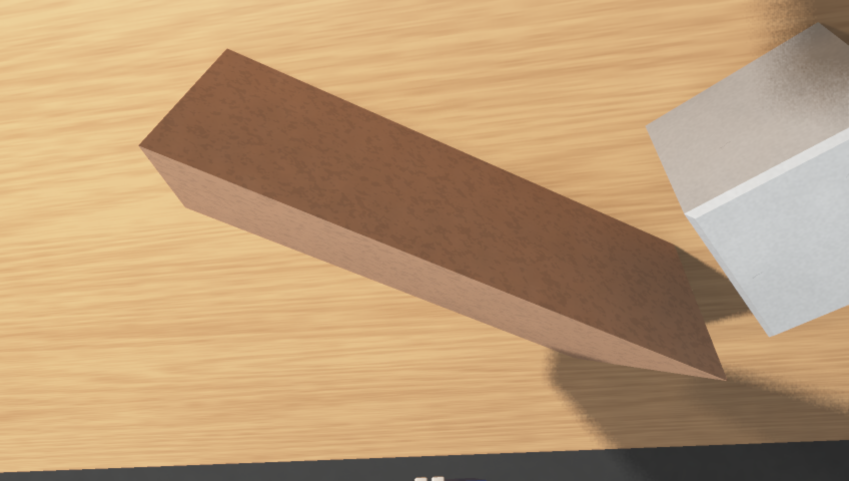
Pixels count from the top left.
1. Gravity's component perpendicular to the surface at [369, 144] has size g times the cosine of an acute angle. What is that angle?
Roughly 90°
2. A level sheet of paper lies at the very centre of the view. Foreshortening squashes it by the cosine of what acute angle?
Roughly 37°
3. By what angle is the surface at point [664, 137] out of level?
Roughly 90°
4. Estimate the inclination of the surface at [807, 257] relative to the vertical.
Roughly 90°
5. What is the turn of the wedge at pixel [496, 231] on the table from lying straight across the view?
Roughly 24°
